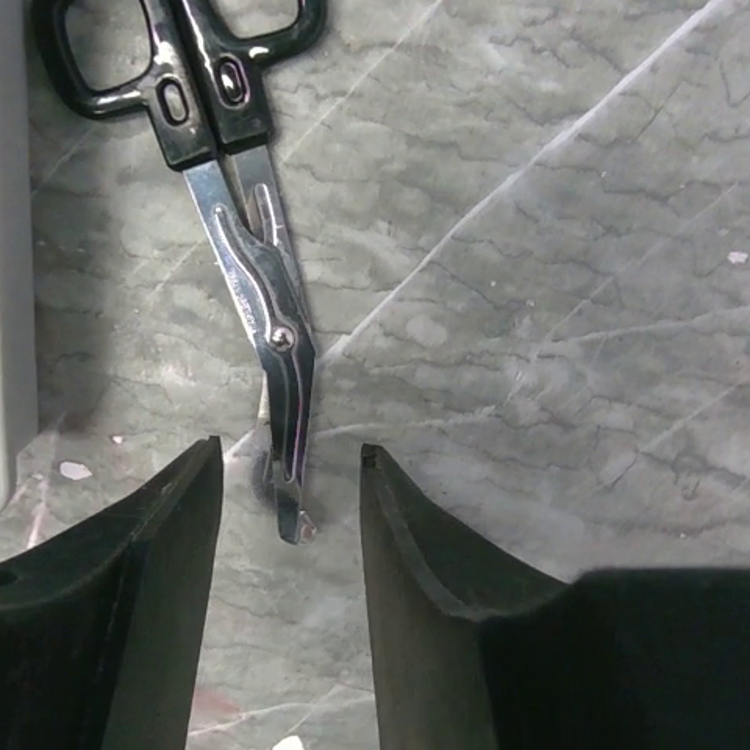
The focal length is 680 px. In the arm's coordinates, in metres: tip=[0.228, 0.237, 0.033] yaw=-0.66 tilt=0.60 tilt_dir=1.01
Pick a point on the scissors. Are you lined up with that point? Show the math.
Scissors: pixel (197, 89)
Spot straight below the gripper: (297, 421)
Gap right in the image: about -0.021 m
Gap up in the image: about 0.078 m
Image right, in the arm's axes = (cos(yaw), sin(yaw)) = (cos(-0.66), sin(-0.66)) = (0.790, -0.613)
Image up, in the arm's axes = (-sin(yaw), cos(yaw)) = (0.613, 0.790)
Move = gap right * image right + gap up * image up = -0.021 * (0.790, -0.613) + 0.078 * (0.613, 0.790) = (0.031, 0.074) m
New position = tip + move = (0.228, 0.237) + (0.031, 0.074) = (0.259, 0.311) m
Distance to move = sqrt(0.031^2 + 0.074^2) = 0.080 m
Lined up (within 0.02 m)? 0.080 >= 0.02, so no
